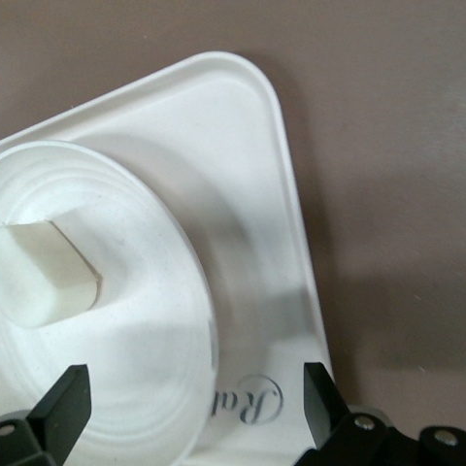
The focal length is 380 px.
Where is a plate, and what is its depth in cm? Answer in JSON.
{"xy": [151, 233], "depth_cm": 20.7}
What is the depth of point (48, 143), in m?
0.212
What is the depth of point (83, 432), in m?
0.249
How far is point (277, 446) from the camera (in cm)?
19.1
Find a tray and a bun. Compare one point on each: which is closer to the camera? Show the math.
Tray: pixel (269, 175), depth: about 17.6 cm
Bun: pixel (45, 273), depth: about 20.5 cm
Depths: 17.6 < 20.5
Closer to the camera: tray
